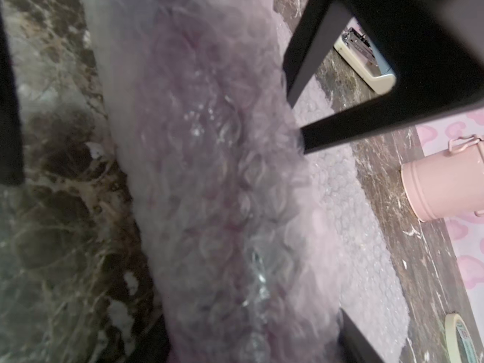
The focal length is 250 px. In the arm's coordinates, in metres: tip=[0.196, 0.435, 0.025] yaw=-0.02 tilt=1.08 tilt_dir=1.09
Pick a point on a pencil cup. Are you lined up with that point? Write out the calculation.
Pencil cup: pixel (463, 179)
Spot straight below the gripper: (252, 323)
Error right in the image ≈ 0.328 m
Error up in the image ≈ 0.150 m
Image right, in the arm's axes = (cos(yaw), sin(yaw)) = (cos(-0.02), sin(-0.02)) = (1.000, -0.020)
Image up, in the arm's axes = (-sin(yaw), cos(yaw)) = (0.020, 1.000)
Move = error right · image right + error up · image up = 0.328 · (1.000, -0.020) + 0.150 · (0.020, 1.000) = (0.331, 0.143) m
Goal = tip + move = (0.196, 0.435) + (0.331, 0.143) = (0.527, 0.578) m
Distance to move = √(0.331² + 0.143²) = 0.361 m
Lined up (within 0.02 m)? 0.361 ≥ 0.02, so no
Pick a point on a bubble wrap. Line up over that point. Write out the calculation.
Bubble wrap: pixel (214, 33)
Spot straight below the gripper: (252, 323)
Error right in the image ≈ -0.048 m
Error up in the image ≈ 0.070 m
Image right, in the arm's axes = (cos(yaw), sin(yaw)) = (cos(-0.02), sin(-0.02)) = (1.000, -0.020)
Image up, in the arm's axes = (-sin(yaw), cos(yaw)) = (0.020, 1.000)
Move = error right · image right + error up · image up = -0.048 · (1.000, -0.020) + 0.070 · (0.020, 1.000) = (-0.047, 0.071) m
Goal = tip + move = (0.196, 0.435) + (-0.047, 0.071) = (0.149, 0.506) m
Distance to move = √((-0.047)² + 0.071²) = 0.085 m
Lined up to begin with (within 0.02 m)? 0.085 ≥ 0.02, so no
